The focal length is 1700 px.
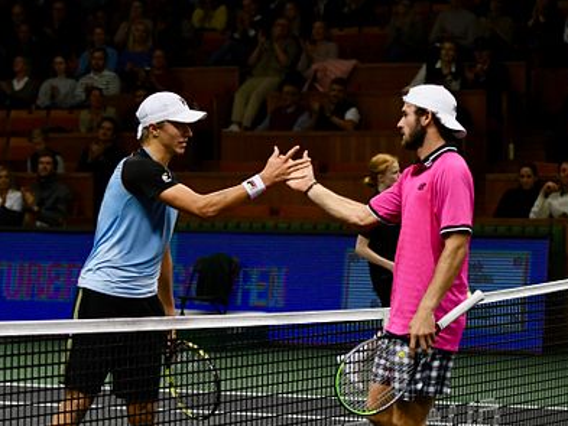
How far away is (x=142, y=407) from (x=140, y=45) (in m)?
15.4

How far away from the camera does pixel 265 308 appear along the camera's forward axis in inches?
687

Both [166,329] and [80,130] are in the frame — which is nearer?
[166,329]

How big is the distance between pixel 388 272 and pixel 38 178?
7.35 meters

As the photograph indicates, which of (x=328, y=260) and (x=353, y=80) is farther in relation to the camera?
(x=353, y=80)

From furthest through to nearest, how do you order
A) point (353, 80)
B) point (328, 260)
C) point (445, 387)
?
point (353, 80) → point (328, 260) → point (445, 387)

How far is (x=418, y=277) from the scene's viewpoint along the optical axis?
7168mm

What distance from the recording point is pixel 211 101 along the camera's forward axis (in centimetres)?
2104

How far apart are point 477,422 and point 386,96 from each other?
9.42 metres

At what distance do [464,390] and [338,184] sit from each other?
5669mm

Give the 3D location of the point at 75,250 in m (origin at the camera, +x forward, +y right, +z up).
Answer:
(17.95, -2.20, -0.40)

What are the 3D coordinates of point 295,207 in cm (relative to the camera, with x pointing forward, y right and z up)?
(1866, 13, 6)

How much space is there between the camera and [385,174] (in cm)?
1180

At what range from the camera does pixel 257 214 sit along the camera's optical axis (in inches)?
729

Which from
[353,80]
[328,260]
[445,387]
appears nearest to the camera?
[445,387]

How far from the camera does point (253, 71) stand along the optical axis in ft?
70.0

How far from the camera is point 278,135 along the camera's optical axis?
19381 millimetres

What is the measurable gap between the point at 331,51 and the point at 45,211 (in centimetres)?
449

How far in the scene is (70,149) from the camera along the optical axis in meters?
20.4

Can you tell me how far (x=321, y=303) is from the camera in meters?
17.1

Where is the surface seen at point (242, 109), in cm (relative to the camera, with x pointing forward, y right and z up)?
(2065, -51, 126)

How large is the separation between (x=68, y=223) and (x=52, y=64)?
5.23 metres

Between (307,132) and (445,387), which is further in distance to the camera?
(307,132)
